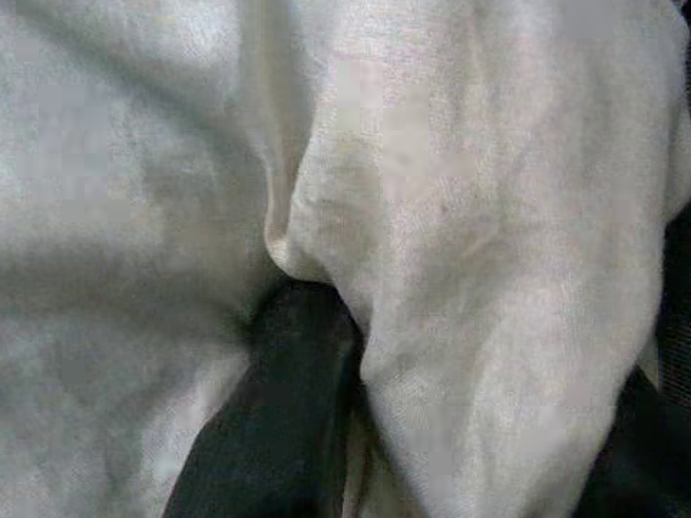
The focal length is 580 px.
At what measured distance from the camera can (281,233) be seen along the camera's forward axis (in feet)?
0.25

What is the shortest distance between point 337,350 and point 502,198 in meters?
0.03

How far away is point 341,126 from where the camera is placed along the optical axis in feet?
0.22

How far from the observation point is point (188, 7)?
7.0 cm

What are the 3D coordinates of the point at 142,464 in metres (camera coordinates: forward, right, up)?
(0.079, -0.027, -0.028)

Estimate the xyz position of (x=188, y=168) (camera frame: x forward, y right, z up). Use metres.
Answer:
(0.073, -0.019, 0.011)

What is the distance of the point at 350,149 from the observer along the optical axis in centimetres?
6.7

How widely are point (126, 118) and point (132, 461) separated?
0.04 metres

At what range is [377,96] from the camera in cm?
6.6

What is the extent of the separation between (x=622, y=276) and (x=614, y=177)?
11mm

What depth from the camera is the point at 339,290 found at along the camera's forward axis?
0.247 ft

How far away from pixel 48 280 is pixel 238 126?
30 mm

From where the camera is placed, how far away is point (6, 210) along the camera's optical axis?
70 millimetres

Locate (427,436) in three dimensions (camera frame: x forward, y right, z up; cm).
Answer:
(6.6, 0.9, -2.0)

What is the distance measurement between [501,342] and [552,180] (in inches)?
0.73

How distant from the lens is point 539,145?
0.06 m

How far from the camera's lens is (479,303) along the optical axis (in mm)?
65
